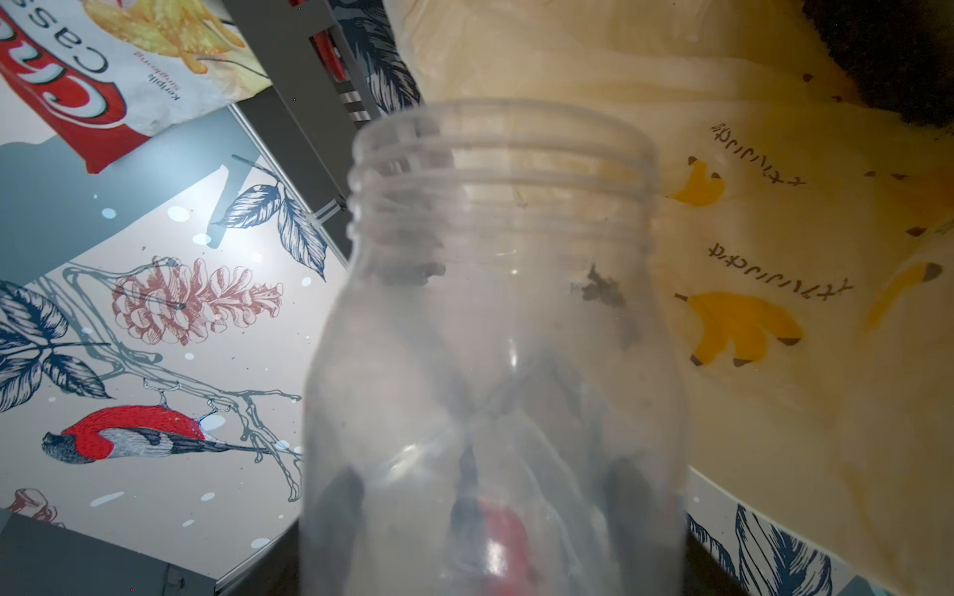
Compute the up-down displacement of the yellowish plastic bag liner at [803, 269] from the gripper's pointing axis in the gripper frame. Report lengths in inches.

0.5 in up in the tool frame.

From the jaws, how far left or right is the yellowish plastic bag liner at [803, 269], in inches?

It's 7.4 in to the right.

